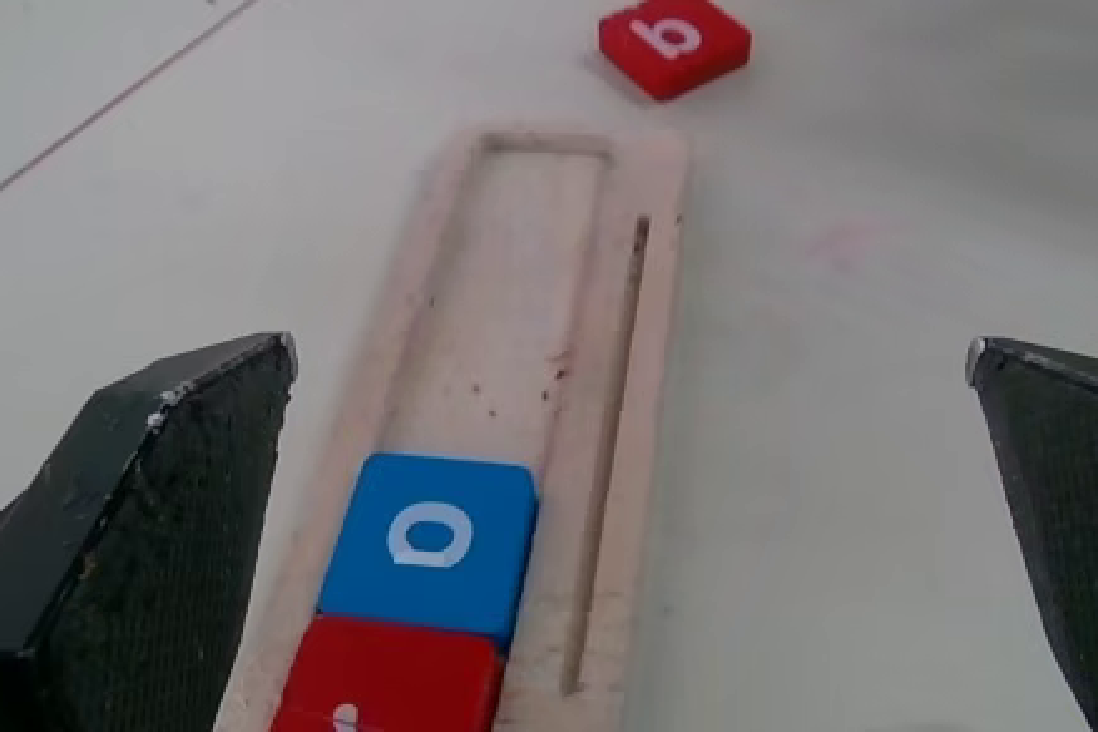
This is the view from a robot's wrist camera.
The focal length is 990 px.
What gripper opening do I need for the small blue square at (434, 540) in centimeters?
3.1

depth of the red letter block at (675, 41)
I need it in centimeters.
25.0

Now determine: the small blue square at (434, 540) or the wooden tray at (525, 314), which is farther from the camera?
wooden tray

